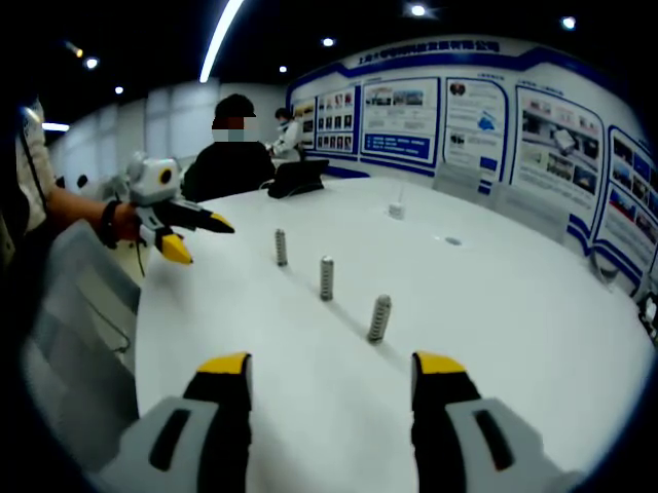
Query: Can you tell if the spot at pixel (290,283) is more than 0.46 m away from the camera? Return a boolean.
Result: false
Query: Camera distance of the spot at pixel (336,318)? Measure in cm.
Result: It's 23.7 cm away.
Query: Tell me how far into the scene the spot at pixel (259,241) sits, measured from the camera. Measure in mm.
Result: The depth is 400 mm.
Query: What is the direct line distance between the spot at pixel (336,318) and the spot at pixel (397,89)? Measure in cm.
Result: About 274.3 cm, straight-line.
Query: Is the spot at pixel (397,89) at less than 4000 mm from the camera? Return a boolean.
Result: true
